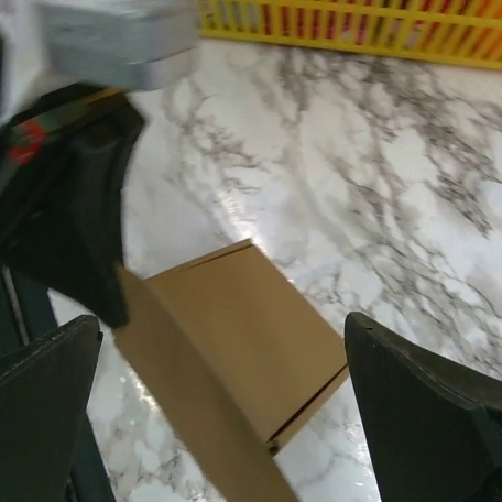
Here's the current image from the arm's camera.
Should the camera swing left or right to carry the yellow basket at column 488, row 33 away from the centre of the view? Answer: Left
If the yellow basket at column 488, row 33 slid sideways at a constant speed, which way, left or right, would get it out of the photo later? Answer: Left
